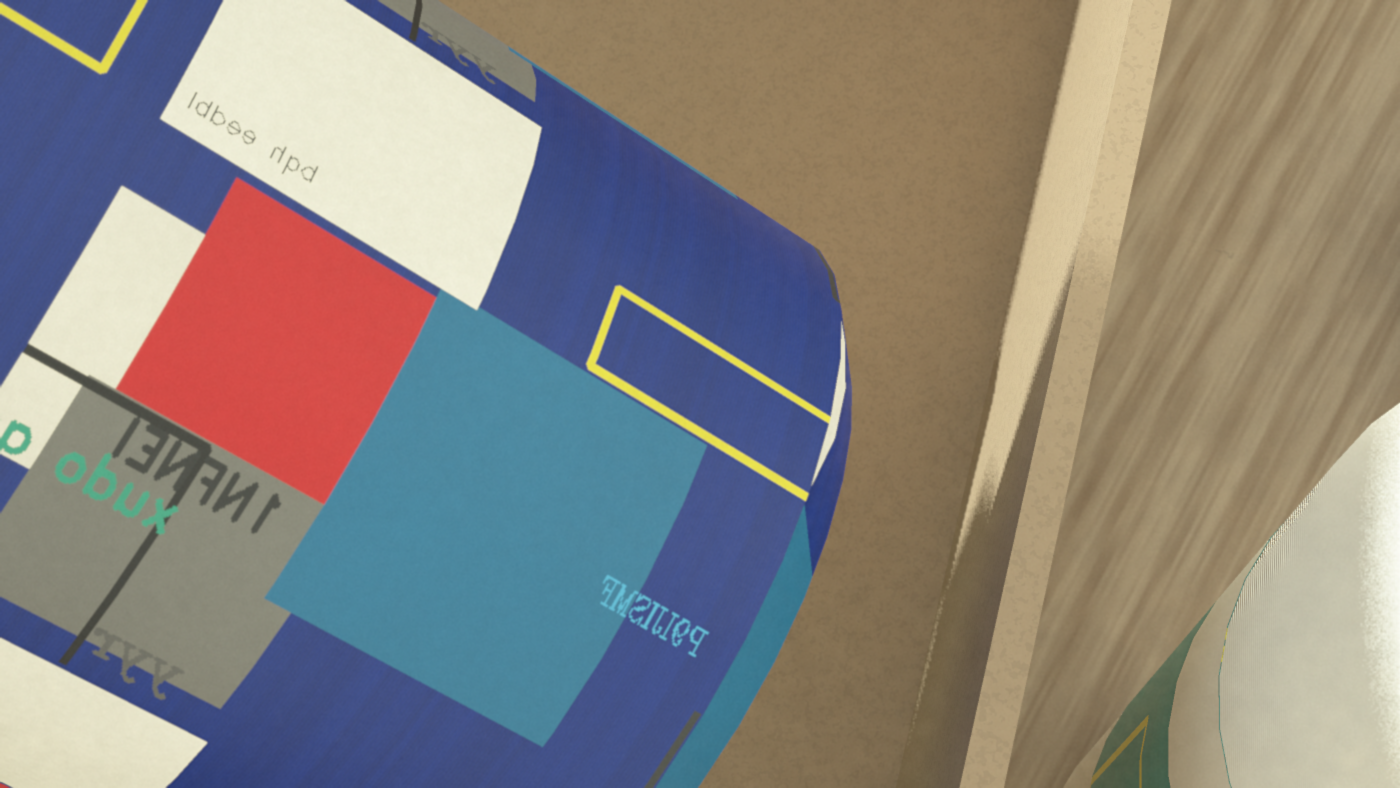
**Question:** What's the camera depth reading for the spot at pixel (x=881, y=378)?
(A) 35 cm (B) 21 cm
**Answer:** A

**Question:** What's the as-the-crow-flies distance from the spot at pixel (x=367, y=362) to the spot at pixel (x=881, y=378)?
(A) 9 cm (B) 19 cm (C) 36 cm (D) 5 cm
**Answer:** B

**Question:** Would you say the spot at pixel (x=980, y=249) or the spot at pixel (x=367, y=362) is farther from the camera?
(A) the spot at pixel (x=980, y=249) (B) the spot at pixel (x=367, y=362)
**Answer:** A

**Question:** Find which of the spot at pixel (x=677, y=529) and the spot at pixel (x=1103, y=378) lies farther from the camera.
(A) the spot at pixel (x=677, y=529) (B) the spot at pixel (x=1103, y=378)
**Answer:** B

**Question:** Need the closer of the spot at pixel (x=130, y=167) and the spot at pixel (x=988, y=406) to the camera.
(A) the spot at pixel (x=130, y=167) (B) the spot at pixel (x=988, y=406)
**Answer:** A

